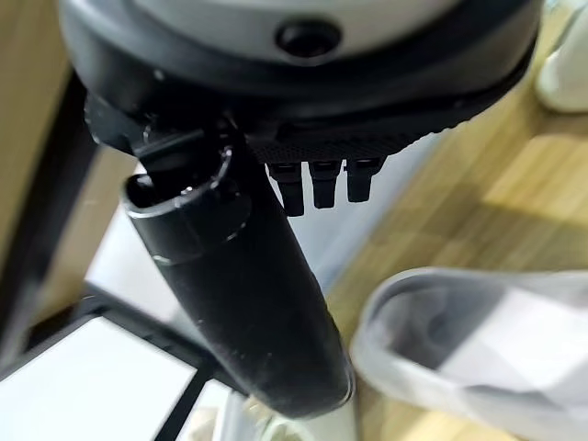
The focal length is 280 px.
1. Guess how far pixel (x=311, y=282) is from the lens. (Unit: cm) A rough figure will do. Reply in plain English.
From the viewpoint of this photo, pixel (x=311, y=282) is 8 centimetres away.
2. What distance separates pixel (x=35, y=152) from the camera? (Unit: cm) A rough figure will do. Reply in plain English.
In camera coordinates, pixel (x=35, y=152) has a depth of 20 centimetres.
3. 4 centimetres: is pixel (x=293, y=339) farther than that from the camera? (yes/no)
yes
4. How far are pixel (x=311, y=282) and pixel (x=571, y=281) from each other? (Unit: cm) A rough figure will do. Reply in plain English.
The distance from pixel (x=311, y=282) to pixel (x=571, y=281) is 18 centimetres.
